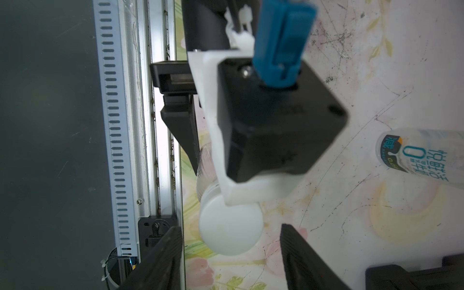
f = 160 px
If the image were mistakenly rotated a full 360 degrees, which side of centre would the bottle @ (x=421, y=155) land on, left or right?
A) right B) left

A)

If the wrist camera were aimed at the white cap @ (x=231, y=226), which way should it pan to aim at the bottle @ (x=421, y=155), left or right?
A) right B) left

A)

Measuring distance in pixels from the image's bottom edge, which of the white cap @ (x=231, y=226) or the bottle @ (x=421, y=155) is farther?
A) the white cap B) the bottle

B)

